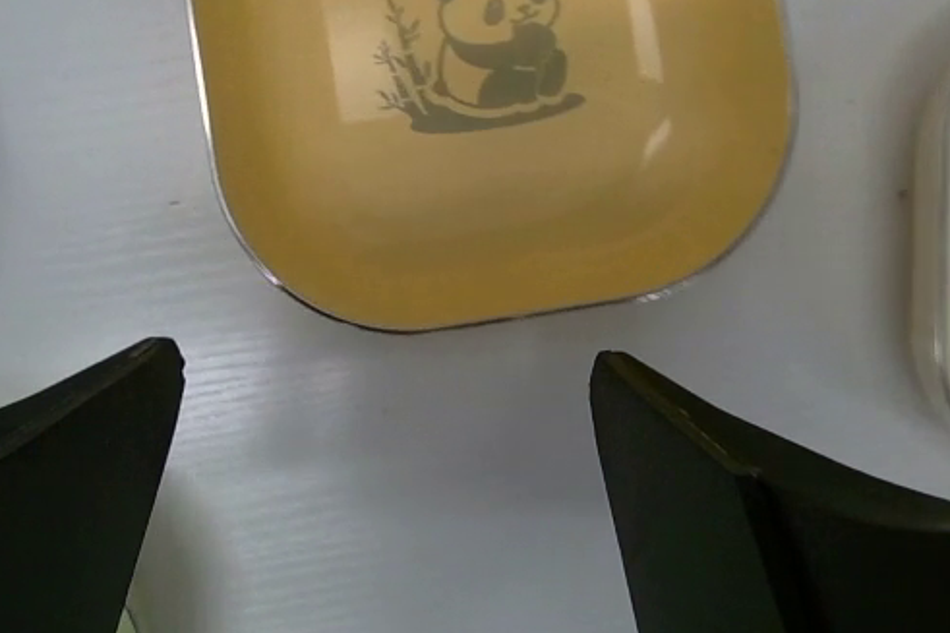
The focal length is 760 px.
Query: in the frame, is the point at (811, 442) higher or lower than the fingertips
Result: lower
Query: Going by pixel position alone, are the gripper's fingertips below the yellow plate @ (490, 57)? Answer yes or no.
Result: yes
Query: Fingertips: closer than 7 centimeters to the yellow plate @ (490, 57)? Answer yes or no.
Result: no
